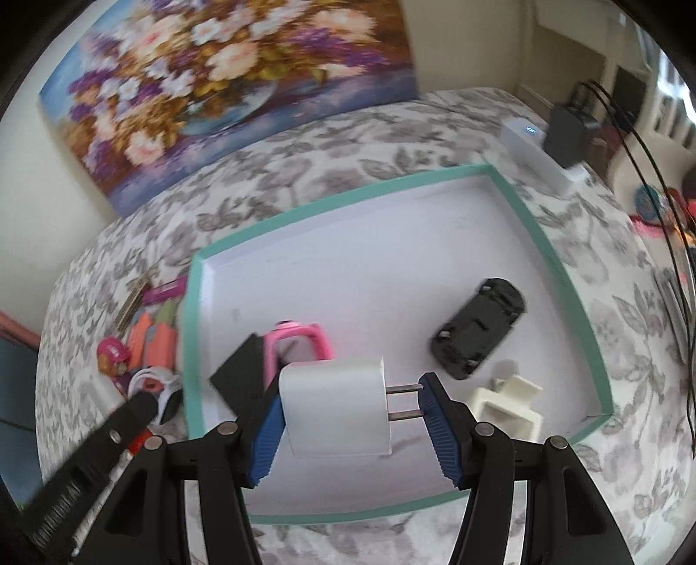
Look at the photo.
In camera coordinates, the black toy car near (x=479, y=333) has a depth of 149 mm.
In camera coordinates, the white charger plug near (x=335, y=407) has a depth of 98 mm.
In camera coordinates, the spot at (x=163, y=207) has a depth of 337 mm.
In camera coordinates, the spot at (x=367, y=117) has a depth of 310 mm.
